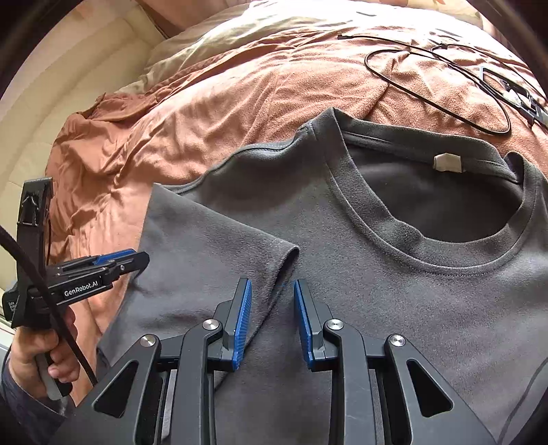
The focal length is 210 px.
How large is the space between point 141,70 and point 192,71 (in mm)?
761

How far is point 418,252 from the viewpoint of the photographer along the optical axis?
0.354 feet

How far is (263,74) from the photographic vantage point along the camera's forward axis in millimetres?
236

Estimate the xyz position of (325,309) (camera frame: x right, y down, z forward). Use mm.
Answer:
(23, 36, 92)

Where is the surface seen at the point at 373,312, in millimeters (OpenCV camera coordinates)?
(56, 46, 108)

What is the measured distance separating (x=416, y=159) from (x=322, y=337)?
5.22 inches

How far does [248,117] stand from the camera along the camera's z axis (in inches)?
8.70

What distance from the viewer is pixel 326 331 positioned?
0.077 metres

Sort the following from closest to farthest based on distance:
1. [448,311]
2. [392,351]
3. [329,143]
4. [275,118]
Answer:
[392,351] → [448,311] → [329,143] → [275,118]

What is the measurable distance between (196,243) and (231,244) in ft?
0.123

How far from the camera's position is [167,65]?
1.567 ft

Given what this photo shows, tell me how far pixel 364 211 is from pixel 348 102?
0.113m

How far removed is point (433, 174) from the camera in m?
0.118

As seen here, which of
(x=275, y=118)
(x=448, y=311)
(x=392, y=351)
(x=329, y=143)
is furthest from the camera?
(x=275, y=118)

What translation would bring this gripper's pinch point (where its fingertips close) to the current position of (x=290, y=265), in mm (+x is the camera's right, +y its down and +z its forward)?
(9, -14, 9)

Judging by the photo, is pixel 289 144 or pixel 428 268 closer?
pixel 428 268

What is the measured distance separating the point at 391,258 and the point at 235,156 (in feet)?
0.478

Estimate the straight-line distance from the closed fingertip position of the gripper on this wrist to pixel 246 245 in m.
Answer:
0.041

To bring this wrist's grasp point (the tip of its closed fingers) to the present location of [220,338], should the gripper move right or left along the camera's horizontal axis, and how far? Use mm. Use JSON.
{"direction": "left", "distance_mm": 23}

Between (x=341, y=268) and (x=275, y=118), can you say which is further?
(x=275, y=118)

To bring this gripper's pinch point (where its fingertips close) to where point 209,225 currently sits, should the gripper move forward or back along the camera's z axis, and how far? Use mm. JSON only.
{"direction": "forward", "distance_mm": 46}

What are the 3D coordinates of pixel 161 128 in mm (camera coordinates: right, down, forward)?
(-189, -170, 299)

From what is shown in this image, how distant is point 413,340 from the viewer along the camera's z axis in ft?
0.300

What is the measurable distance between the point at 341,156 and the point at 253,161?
71 millimetres

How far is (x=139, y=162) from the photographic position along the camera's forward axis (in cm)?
30.6

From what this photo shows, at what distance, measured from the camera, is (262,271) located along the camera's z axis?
140mm

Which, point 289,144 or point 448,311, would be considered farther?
point 289,144
